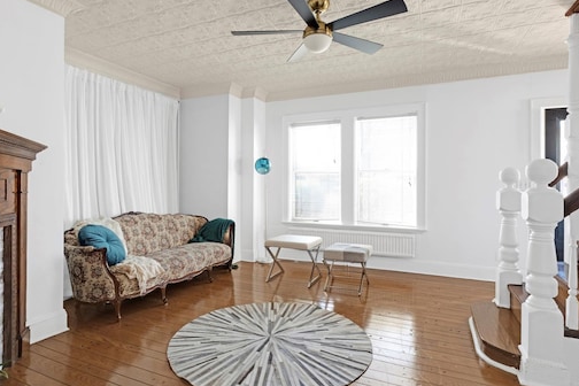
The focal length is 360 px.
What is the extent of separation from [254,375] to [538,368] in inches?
71.0

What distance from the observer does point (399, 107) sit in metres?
5.55

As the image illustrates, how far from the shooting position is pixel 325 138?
20.1 feet

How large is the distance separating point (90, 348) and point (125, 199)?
8.28 feet

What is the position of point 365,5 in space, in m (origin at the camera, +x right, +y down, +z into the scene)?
(0.67, -1.66, 3.32)

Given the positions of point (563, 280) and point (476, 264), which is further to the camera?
point (476, 264)

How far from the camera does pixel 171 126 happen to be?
592cm

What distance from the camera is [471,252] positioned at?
200 inches

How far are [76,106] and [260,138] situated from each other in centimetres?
291

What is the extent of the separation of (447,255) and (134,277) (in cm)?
415

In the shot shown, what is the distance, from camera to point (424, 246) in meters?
5.34

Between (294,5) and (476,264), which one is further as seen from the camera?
(476,264)

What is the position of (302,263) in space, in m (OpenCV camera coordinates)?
(0.21, 1.17, 5.93)

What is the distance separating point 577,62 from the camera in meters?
3.27

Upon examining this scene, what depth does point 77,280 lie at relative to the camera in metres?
3.38

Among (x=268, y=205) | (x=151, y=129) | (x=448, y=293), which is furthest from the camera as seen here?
(x=268, y=205)

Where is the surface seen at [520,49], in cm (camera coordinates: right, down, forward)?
(271, -167, 445)

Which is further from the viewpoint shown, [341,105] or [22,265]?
[341,105]

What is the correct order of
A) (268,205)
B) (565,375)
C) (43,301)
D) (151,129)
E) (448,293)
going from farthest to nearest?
(268,205), (151,129), (448,293), (43,301), (565,375)

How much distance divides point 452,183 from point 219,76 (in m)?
3.68

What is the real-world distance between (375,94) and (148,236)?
393 centimetres

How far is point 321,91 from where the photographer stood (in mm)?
6023

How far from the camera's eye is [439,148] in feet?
17.4
